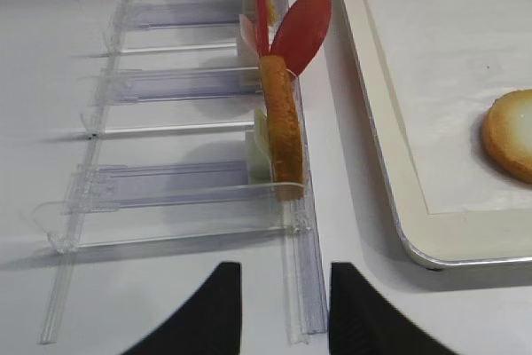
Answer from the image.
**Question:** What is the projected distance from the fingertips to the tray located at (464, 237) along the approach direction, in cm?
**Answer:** approx. 17.5 cm

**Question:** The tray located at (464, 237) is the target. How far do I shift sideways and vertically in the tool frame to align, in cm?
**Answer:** 12.9 cm right; 7.3 cm down

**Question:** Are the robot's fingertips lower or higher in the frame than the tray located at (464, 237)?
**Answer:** lower

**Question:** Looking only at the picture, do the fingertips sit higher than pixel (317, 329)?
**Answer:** yes

